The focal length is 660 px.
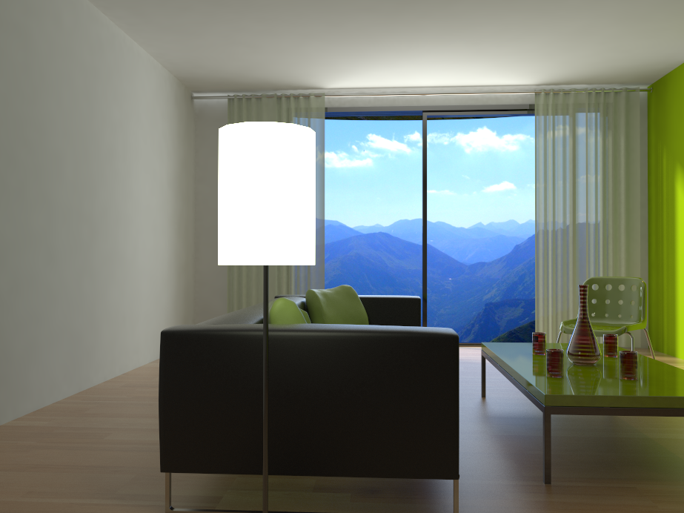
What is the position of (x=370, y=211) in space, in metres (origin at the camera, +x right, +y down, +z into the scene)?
(0.57, -0.88, 12.97)

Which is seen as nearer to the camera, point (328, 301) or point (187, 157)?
point (328, 301)

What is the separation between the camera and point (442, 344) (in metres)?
2.16

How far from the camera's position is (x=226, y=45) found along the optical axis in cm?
538

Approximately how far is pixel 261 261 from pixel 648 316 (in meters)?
5.88

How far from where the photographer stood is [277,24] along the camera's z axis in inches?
193

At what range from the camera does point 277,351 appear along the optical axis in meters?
2.19

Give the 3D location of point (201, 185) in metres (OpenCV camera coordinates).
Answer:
(-1.49, -0.75, 6.95)

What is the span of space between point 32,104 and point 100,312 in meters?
1.55

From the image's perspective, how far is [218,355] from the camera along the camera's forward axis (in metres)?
2.20

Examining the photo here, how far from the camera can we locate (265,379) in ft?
6.34

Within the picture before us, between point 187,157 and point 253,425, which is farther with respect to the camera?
point 187,157

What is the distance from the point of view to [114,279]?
489cm

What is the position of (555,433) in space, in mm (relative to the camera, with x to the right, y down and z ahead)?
(1072, 888, 3309)

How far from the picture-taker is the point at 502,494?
2.44 meters

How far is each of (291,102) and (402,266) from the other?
22.0 feet

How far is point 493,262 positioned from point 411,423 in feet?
35.9

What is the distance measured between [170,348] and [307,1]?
3.06 meters

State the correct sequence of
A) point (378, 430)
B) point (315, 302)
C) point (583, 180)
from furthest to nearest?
1. point (583, 180)
2. point (315, 302)
3. point (378, 430)

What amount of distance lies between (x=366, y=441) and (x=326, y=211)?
35.6ft

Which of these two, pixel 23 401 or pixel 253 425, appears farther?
pixel 23 401

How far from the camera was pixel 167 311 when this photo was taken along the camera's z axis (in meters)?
6.07

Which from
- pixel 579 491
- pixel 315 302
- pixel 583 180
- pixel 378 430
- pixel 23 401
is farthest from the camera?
pixel 583 180
